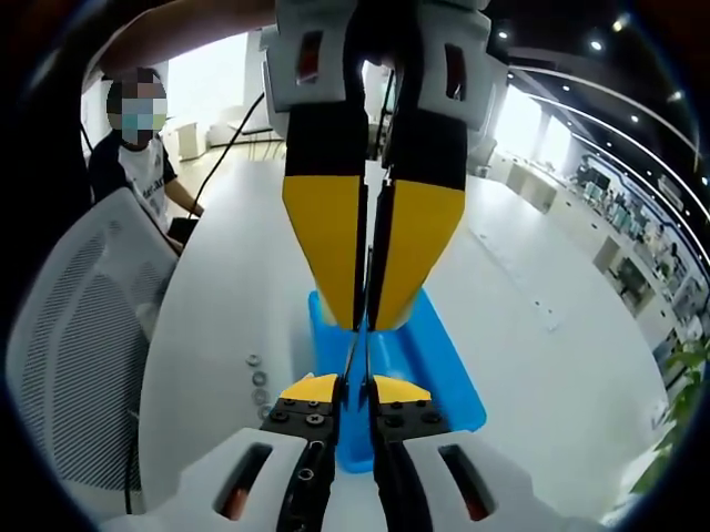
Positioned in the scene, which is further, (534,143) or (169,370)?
(534,143)

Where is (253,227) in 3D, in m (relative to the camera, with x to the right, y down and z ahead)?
(-0.185, -0.077, 0.382)

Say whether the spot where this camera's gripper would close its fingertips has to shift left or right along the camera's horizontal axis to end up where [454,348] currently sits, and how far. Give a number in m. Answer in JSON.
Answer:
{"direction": "right", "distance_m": 0.083}

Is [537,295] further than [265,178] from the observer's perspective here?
No

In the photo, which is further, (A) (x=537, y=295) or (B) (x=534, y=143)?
(B) (x=534, y=143)

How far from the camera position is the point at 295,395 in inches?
3.22

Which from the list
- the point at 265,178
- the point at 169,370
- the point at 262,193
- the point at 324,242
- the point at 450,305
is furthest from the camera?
the point at 265,178

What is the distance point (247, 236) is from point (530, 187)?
3053 mm

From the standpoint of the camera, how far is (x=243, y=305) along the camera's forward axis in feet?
0.85

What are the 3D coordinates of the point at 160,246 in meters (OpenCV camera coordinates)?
(-0.301, -0.037, 0.263)

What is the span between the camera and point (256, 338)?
0.23m

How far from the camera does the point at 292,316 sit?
26.0cm

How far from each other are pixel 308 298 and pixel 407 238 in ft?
0.55

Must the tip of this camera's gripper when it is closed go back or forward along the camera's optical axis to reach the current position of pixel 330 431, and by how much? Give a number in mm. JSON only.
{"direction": "back", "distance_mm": 63}

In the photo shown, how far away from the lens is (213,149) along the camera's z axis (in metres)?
3.31

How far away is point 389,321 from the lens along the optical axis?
7.2 centimetres

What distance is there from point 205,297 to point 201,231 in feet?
0.57

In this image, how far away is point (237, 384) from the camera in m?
0.19

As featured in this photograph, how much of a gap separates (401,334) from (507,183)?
3.08m

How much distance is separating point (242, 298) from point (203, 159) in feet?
13.11

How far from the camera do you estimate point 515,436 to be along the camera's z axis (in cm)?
16.4

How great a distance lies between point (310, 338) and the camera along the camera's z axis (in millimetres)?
242

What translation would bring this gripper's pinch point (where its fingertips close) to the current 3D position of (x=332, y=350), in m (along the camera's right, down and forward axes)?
(-0.030, 0.020, 0.103)

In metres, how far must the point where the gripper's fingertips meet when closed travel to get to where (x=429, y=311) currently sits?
0.12

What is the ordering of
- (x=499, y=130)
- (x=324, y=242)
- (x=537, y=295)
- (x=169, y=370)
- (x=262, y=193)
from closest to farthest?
(x=324, y=242), (x=169, y=370), (x=537, y=295), (x=262, y=193), (x=499, y=130)

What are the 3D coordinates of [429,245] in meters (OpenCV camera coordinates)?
(0.020, -0.007, 0.063)

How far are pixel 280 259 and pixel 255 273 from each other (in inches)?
1.69
